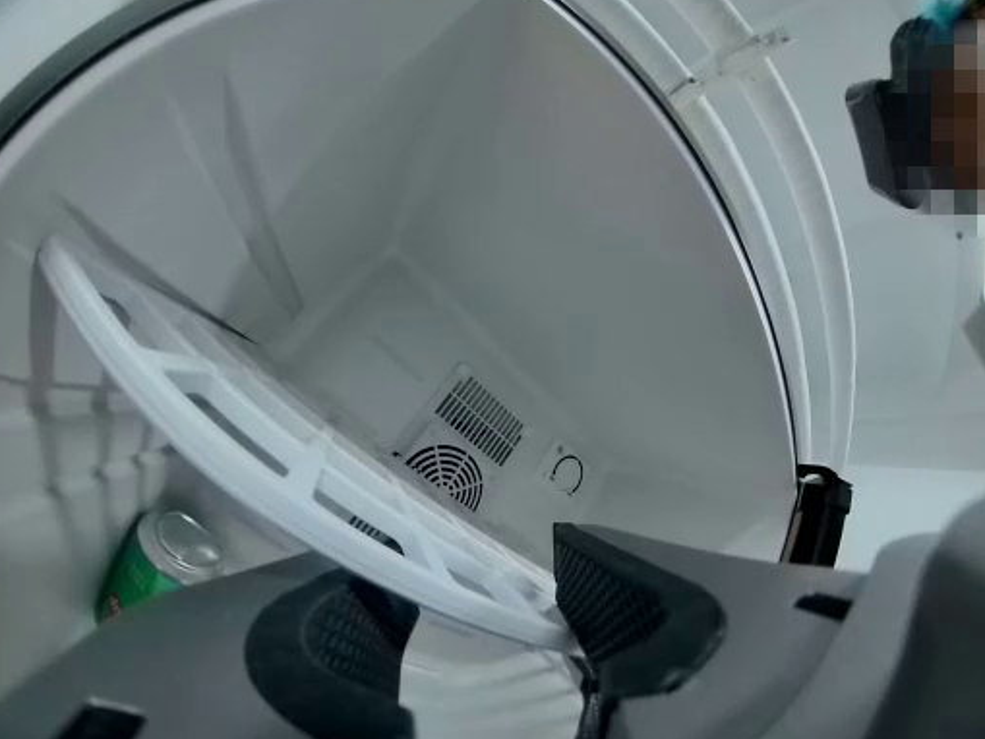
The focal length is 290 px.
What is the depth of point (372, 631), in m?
0.062
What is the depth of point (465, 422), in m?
0.252
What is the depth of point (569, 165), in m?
0.101
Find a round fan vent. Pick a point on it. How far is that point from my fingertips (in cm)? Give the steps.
Where the fingertips would meet: at (498, 510), depth ≈ 11.0 cm
Round fan vent: at (442, 471), depth ≈ 22.8 cm
Ahead = object depth - fingertip depth = 22.8 - 11.0 = 11.8 cm
Right of the fingertips ≈ -3.8 cm
Down from the fingertips ≈ 2.3 cm
Straight-line distance = sqrt(ahead^2 + right^2 + down^2) = sqrt(11.8^2 + (-3.8)^2 + 2.3^2) = 12.6 cm
